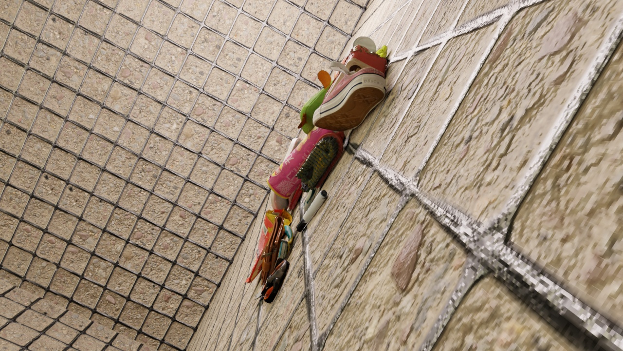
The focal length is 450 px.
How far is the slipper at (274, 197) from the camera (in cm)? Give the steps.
Edges: (292, 138), (280, 209)
Real span across the line of sight ≈ 21.4 cm
Span in pixels = √((292 − 280)² + (209 − 138)²) = 72 px
Depth = focal length × real span ÷ span in pixels = 450 × 21.4 ÷ 72 = 133.8 cm
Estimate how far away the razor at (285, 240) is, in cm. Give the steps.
Edges: (289, 226), (282, 259)
Real span across the line of sight ≈ 7.7 cm
Span in pixels = √((289 − 282)² + (259 − 226)²) = 34 px
Depth = focal length × real span ÷ span in pixels = 450 × 7.7 ÷ 34 = 101.9 cm
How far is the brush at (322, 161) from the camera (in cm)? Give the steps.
Edges: (341, 132), (303, 191)
Real span across the line of sight ≈ 15.5 cm
Span in pixels = √((341 − 303)² + (191 − 132)²) = 70 px
Depth = focal length × real span ÷ span in pixels = 450 × 15.5 ÷ 70 = 99.6 cm
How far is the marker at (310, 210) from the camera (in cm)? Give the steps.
Edges: (325, 190), (296, 231)
Real span across the line of sight ≈ 10.1 cm
Span in pixels = √((325 − 296)² + (231 − 190)²) = 50 px
Depth = focal length × real span ÷ span in pixels = 450 × 10.1 ÷ 50 = 90.9 cm
